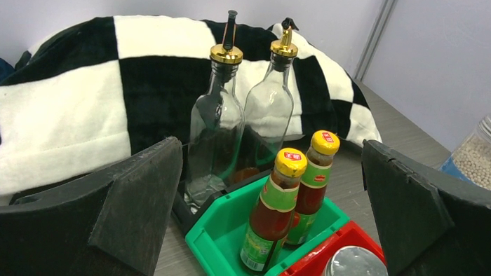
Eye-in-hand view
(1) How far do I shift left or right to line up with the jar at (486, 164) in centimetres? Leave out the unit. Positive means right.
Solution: 21.4
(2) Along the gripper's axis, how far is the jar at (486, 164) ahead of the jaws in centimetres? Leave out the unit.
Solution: 7.0
